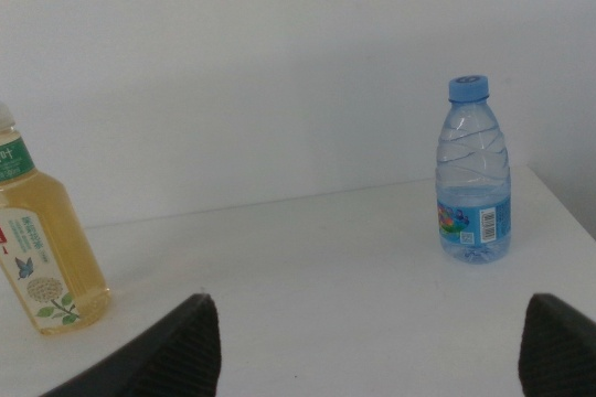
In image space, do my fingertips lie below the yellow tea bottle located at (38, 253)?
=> Yes.
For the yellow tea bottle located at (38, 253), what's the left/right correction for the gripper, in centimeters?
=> Estimate: 26.8 centimeters left.
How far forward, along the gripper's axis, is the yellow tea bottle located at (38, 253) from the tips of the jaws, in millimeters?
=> 282 millimeters or so.
